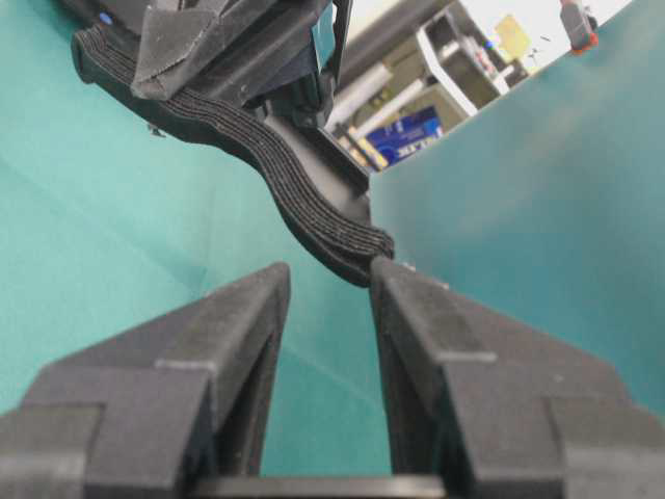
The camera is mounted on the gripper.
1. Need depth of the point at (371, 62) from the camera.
about 2.82 m
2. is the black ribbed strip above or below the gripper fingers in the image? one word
Above
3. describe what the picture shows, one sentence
Two dark gripper fingers point toward a long black ribbed strip and other dark parts over a teal surface, with blurry clutter in the background at the top.
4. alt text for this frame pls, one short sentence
A black ribbed strip on a teal surface, seen past dark gripper fingers.
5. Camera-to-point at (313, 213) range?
about 0.15 m
